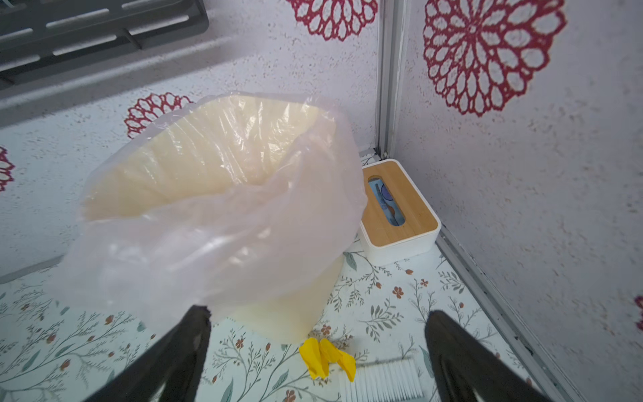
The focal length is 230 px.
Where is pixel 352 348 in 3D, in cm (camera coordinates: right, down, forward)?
(4.8, 20.9, 32.8)

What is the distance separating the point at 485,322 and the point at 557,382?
107 millimetres

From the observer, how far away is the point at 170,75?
39.7 centimetres

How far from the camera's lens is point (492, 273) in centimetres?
38.6

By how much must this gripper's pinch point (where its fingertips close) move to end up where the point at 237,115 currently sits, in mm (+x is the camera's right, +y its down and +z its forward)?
(-107, -149, 201)

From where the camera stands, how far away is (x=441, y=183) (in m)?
0.453

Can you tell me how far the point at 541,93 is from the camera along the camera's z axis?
0.243 meters

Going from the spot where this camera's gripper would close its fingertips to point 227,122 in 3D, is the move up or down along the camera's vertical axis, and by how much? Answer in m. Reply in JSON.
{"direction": "up", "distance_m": 0.141}

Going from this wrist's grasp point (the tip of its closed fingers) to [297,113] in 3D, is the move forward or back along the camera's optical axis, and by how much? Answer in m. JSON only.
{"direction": "forward", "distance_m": 0.171}

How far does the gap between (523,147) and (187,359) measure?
1.239 ft

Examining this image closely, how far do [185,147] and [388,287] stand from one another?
1.169 feet

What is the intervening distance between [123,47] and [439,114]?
1.556 ft

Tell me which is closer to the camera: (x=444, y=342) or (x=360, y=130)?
(x=444, y=342)

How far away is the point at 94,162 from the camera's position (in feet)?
1.481

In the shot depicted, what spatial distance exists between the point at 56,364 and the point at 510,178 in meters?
0.770

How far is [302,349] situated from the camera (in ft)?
1.077

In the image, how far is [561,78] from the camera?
223 millimetres

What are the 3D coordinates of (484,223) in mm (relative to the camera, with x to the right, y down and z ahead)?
(275, 43, 375)

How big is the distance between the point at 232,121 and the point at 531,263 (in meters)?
0.449

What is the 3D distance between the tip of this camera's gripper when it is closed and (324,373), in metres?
0.270

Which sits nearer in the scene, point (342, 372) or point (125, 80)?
point (342, 372)

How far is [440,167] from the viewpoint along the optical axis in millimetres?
443

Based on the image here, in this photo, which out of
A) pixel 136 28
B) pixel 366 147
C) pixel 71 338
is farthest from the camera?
pixel 366 147

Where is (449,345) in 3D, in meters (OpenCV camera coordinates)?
(0.046, 0.050, 0.080)

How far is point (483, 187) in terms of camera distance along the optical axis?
35.6 centimetres

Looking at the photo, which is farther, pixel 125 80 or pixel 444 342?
pixel 125 80

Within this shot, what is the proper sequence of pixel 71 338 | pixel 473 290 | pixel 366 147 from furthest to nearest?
1. pixel 366 147
2. pixel 71 338
3. pixel 473 290
